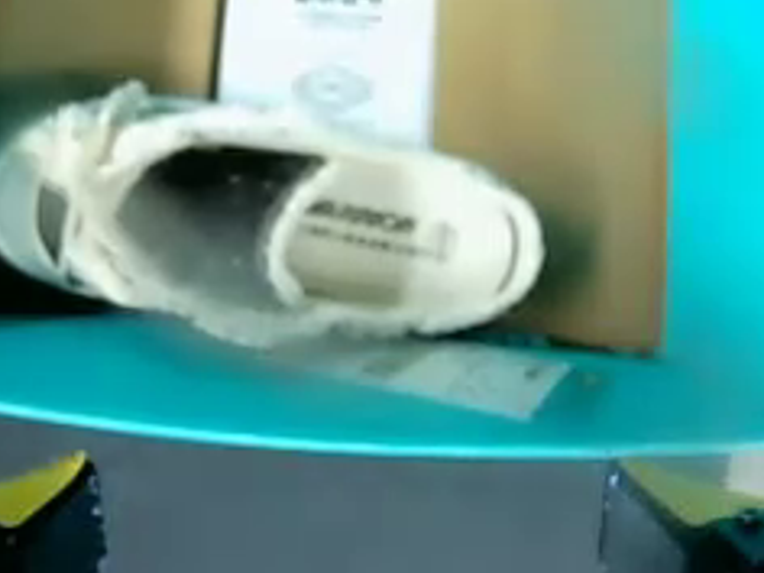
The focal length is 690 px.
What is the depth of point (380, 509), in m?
0.349
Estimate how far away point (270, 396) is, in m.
0.224
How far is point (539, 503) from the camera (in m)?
0.350
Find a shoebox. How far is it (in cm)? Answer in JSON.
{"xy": [746, 114], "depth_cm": 27.4}
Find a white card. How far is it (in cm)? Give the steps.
Location: (328, 33)
Opposite edges: (222, 34), (435, 48)
Apparent size = √((435 - 222)² + (48 - 34)²) = 213 px
Real size ≈ 11.1 cm
Distance = focal length · real size / apparent size = 690 · 11.1 / 213 = 36.0 cm
